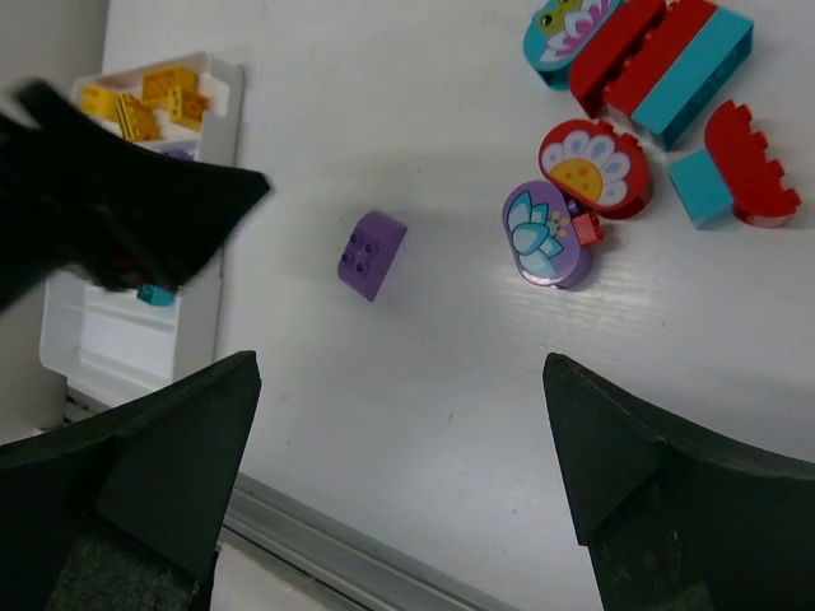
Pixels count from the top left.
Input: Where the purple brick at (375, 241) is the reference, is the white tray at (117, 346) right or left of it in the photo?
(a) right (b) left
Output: b
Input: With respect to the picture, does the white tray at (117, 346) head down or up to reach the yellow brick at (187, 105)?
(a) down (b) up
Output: b
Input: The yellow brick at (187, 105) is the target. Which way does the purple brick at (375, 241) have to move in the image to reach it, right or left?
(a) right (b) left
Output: b
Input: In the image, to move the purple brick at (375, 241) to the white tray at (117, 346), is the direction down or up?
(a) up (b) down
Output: b
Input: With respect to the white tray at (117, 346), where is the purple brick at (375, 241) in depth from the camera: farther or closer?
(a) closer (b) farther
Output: a
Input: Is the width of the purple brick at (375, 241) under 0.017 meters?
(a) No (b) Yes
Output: a
